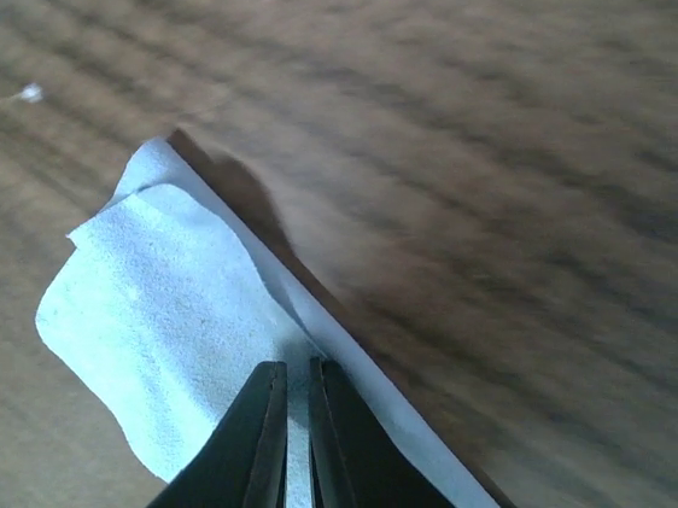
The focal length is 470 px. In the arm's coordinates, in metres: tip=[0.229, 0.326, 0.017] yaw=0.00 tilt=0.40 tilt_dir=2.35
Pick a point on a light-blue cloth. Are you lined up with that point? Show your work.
Light-blue cloth: pixel (169, 302)
Going straight down, the gripper lands at: (299, 385)
Gap right in the image ≈ -0.029 m
Gap up in the image ≈ 0.015 m
Image right, in the arm's axes = (cos(yaw), sin(yaw)) = (cos(0.00), sin(0.00)) = (1.000, 0.000)
Image up, in the arm's axes = (-sin(yaw), cos(yaw)) = (0.000, 1.000)
Move = gap right · image right + gap up · image up = -0.029 · (1.000, 0.000) + 0.015 · (0.000, 1.000) = (-0.029, 0.015) m
New position = tip + move = (0.229, 0.326) + (-0.029, 0.015) = (0.200, 0.341) m
Distance to move = √((-0.029)² + 0.015²) = 0.033 m
Lined up (within 0.02 m)? 0.033 ≥ 0.02, so no
